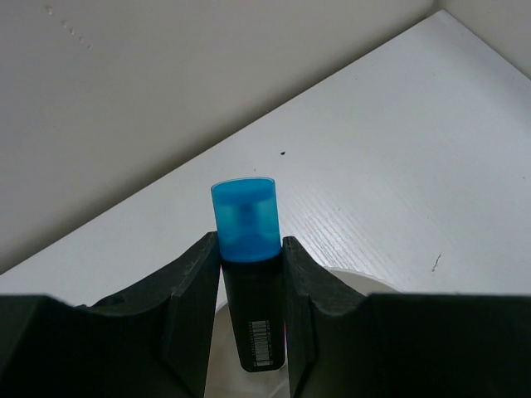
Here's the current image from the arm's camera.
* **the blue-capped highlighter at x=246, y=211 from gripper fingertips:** 2.6 centimetres.
